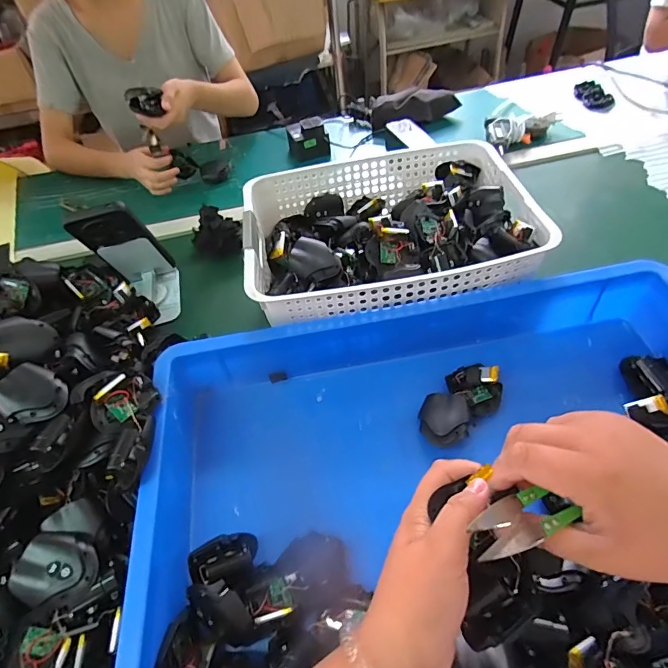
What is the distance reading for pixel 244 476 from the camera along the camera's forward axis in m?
0.458

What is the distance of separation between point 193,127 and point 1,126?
4.385 ft

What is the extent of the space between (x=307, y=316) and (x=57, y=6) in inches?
35.58

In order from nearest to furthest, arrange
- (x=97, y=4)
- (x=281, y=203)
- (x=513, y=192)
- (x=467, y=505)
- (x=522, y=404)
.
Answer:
(x=467, y=505)
(x=522, y=404)
(x=513, y=192)
(x=281, y=203)
(x=97, y=4)

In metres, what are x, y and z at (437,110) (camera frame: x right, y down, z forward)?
(0.221, -0.477, 0.928)

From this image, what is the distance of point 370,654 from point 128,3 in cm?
114.1

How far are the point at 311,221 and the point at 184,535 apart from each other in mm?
427

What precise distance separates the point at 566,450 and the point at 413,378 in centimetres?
27.0

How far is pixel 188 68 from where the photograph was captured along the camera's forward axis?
929 mm

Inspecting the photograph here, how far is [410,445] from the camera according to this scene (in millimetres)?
454

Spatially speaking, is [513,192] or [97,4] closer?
[513,192]

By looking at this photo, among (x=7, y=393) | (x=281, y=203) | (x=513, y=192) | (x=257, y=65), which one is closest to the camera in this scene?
(x=7, y=393)

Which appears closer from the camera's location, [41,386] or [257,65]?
[41,386]

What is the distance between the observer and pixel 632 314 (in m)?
0.514

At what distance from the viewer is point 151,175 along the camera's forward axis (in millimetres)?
809

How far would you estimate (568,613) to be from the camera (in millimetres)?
316

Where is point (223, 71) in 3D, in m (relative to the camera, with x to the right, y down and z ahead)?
(-0.243, -0.580, 0.959)

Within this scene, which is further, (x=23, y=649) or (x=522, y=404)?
(x=522, y=404)

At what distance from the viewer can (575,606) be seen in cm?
31.8

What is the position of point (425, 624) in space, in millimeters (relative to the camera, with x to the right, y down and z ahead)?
(48, 151, 225)

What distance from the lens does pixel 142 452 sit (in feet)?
1.222

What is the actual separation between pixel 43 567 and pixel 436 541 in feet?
1.005

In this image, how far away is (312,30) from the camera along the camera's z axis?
156.7 centimetres
